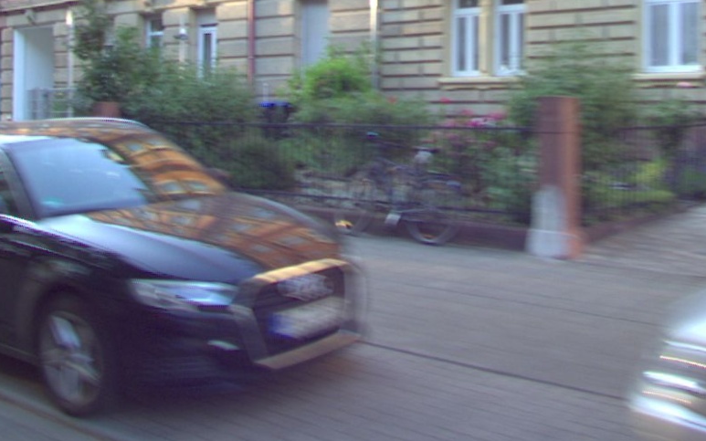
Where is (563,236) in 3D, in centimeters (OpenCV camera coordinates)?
(199, 13, 874)

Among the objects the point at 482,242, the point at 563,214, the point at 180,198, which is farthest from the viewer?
the point at 482,242

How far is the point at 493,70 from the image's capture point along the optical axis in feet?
56.8

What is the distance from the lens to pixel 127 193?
6.68 metres

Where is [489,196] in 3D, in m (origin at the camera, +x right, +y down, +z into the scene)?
(1.56, -0.27, 10.46)

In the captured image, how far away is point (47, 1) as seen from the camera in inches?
1060

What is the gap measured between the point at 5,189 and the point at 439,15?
44.8 ft

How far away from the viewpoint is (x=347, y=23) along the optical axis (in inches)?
760

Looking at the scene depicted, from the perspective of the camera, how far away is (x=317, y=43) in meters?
20.4

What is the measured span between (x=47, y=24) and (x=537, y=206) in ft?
71.1

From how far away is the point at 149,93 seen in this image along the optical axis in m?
14.3

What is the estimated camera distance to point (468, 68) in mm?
17731

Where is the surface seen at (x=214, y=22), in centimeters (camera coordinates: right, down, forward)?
(-350, -482, 2243)

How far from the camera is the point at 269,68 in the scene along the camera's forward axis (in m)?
20.9

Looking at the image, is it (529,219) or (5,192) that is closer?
(5,192)

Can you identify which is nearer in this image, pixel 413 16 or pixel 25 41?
pixel 413 16

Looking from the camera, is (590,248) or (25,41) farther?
(25,41)

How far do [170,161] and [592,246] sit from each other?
4.84 meters

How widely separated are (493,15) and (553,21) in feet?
4.72

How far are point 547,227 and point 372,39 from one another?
10765mm

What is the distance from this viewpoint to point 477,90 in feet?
56.7

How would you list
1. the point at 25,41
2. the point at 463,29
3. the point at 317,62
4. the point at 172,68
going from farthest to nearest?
the point at 25,41
the point at 317,62
the point at 463,29
the point at 172,68

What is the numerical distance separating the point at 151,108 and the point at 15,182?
8.56 metres
